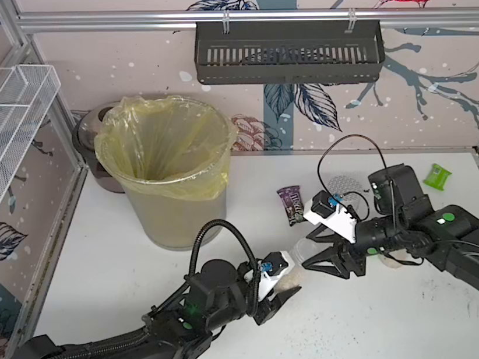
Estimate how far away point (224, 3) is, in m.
0.955
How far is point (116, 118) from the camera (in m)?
0.917
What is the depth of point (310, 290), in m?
0.965
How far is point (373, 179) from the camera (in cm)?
63.8
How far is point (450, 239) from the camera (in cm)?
55.0
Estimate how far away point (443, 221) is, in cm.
57.3
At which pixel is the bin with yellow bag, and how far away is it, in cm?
(169, 158), 105.1 cm
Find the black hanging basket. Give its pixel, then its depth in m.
(234, 53), 1.087 m
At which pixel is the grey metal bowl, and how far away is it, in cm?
(87, 122), 109.7 cm
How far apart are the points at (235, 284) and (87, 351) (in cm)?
23.4
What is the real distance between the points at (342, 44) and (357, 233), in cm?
48.9
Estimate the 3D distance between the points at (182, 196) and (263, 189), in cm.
33.0
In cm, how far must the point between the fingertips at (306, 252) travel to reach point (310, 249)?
2.5
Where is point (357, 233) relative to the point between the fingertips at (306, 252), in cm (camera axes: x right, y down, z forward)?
7.4, -4.1, -7.5
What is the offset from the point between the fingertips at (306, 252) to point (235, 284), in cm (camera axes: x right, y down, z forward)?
-12.0, 3.3, -10.2
